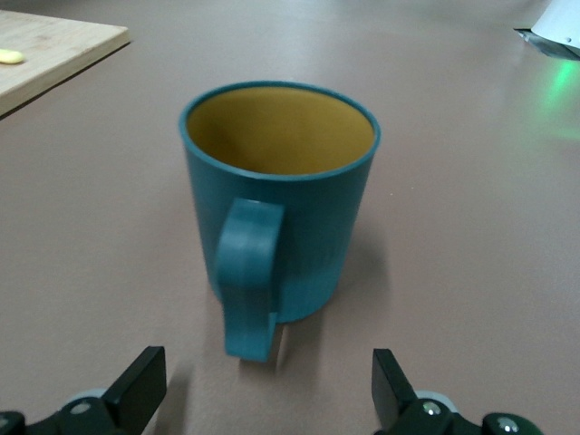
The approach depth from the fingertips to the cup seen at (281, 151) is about 2.5 cm.
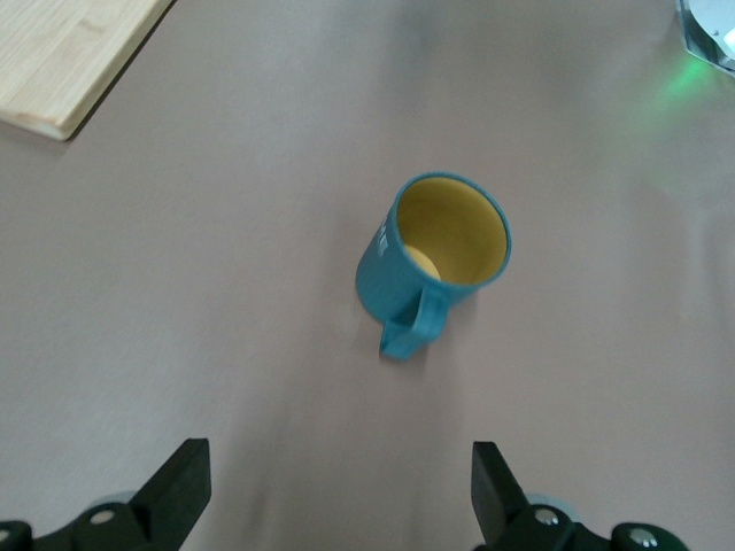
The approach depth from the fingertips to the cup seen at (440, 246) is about 17.0 cm.
